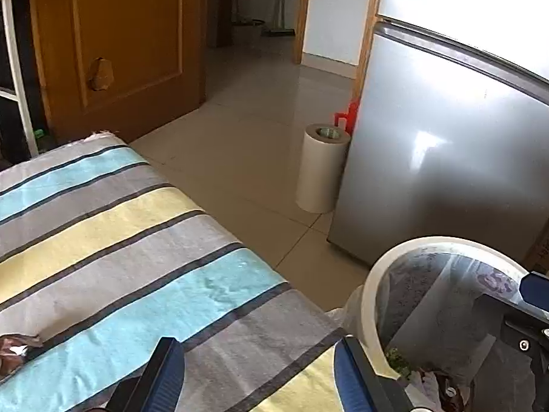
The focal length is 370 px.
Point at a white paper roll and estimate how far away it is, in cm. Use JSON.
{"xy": [321, 170], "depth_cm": 104.6}
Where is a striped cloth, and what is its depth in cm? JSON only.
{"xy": [97, 261], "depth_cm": 25.9}
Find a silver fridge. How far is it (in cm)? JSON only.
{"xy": [497, 67], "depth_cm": 52.2}
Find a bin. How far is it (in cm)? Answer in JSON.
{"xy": [442, 310], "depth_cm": 40.8}
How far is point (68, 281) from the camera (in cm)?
24.3
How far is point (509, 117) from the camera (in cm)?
55.4
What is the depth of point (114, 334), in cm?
21.6
